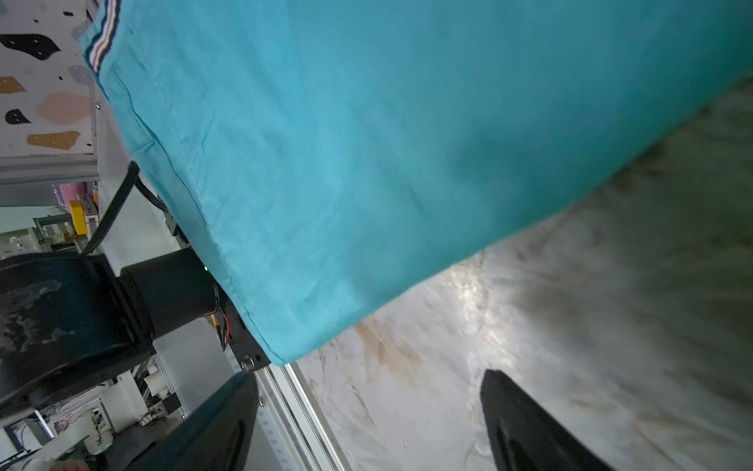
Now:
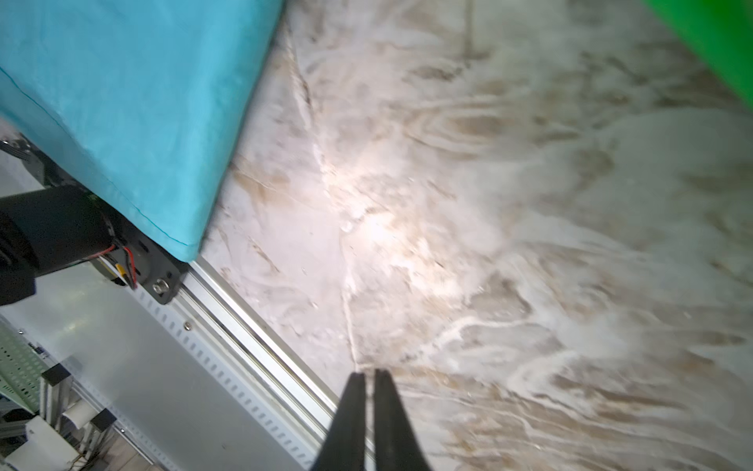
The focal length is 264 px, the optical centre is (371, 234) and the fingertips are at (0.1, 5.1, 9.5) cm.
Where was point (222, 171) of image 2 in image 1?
[347, 326]
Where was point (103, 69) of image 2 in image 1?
[251, 191]
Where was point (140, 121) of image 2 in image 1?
[275, 255]
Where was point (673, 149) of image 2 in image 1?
out of view
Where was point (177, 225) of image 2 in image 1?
[282, 348]
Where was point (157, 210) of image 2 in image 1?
[266, 328]
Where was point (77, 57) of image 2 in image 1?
[229, 170]
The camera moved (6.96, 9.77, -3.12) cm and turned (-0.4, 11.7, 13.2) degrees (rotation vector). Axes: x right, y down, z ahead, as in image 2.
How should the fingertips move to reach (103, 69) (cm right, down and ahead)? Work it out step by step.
Match in image 1: (251, 191)
Lens distortion: small
Without the rotation = (251, 191) rotated by (0.4, -11.7, -13.2) degrees = (170, 222)
Parallax in y = 222 - 69 = 153 px
Pixels from centre = 222 - 234 = -12 px
Depth = (focal length * move down - pixels from centre * move ahead) / parallax = (264 * 9.77 - (-12) * (-3.12)) / 153 = (2579.28 - 37.44) / 153 = 2541.84 / 153 = 16.6 cm
Right of the camera ~ -16.9 cm
Down from the camera ~ -9.7 cm
Offset = (right, down, depth) - fingertips = (-16.9, -9.7, 16.6) - (0.1, 5.1, 9.5) = (-17.0, -14.8, 7.1) cm
Between the fingers? no
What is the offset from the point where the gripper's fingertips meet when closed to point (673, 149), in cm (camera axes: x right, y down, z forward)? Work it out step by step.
Match in image 1: out of view, so can't triangulate
Depth by eye ~ 11.5 cm
Right of the camera ~ 13.2 cm
Down from the camera ~ -3.5 cm
Offset = (right, down, depth) - fingertips = (13.2, -3.5, 11.5) - (0.1, 5.1, 9.5) = (13.1, -8.6, 2.0) cm
Between the fingers? no
